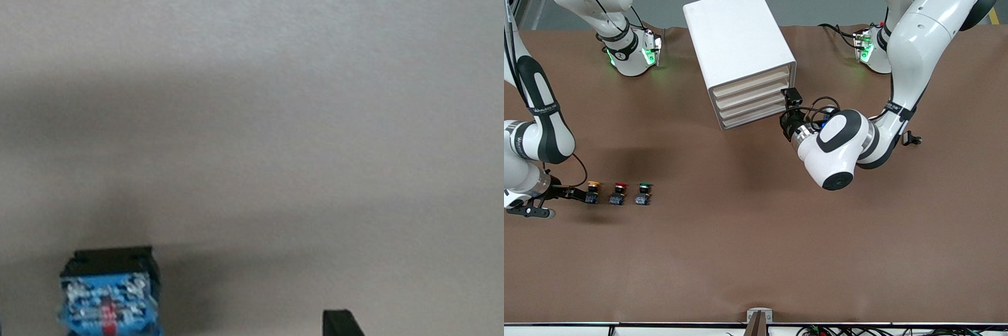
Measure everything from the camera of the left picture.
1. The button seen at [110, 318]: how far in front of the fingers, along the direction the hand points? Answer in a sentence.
Ignoring sideways offset, the button seen at [110, 318] is ahead of the fingertips along the gripper's pointing direction by 4 centimetres.
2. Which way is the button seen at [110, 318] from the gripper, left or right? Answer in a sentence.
Horizontally, the button seen at [110, 318] is offset from the gripper to the left.
